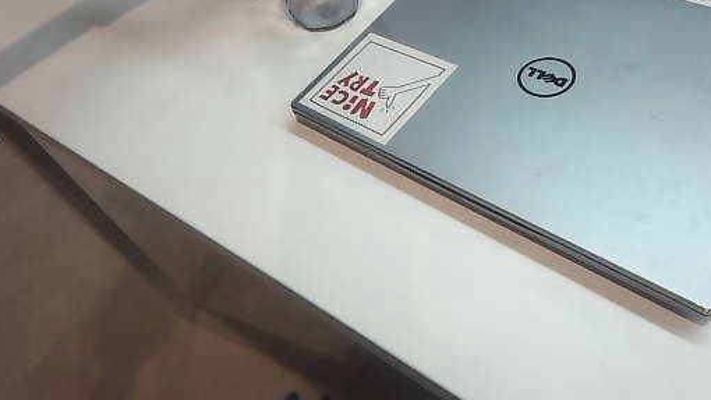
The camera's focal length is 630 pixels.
the small round logo width across (mm): 39
the laptop camera depth (mm): 416
